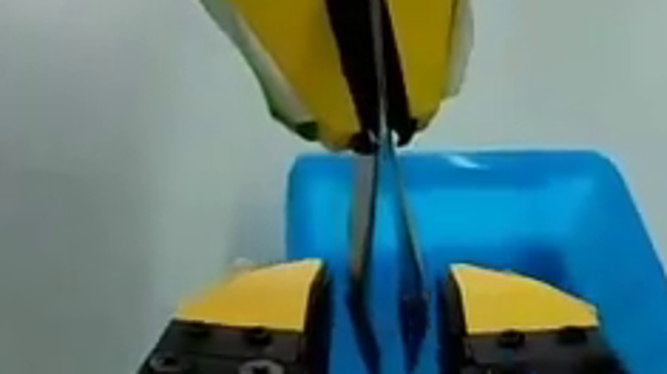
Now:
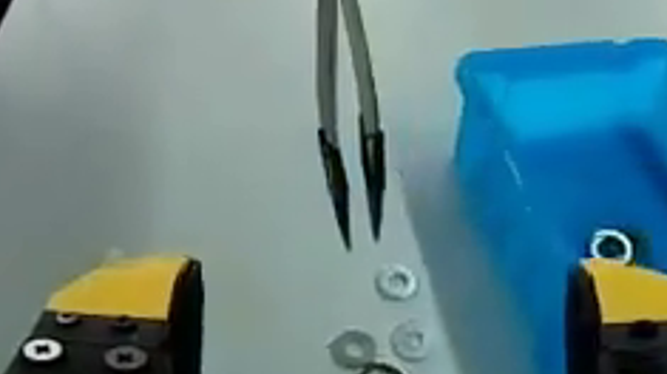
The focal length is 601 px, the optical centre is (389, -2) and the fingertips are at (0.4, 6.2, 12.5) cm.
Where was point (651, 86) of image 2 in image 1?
[570, 207]
